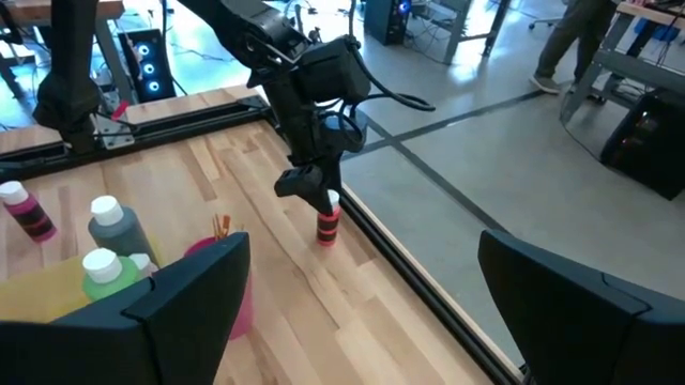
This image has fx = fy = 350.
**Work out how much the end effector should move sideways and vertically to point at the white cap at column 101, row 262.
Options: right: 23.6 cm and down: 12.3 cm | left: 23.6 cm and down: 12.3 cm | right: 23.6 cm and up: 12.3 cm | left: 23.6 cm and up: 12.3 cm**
left: 23.6 cm and down: 12.3 cm

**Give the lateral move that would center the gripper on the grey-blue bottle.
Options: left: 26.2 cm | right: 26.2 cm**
left: 26.2 cm

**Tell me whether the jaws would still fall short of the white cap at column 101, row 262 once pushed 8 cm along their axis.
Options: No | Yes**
Yes

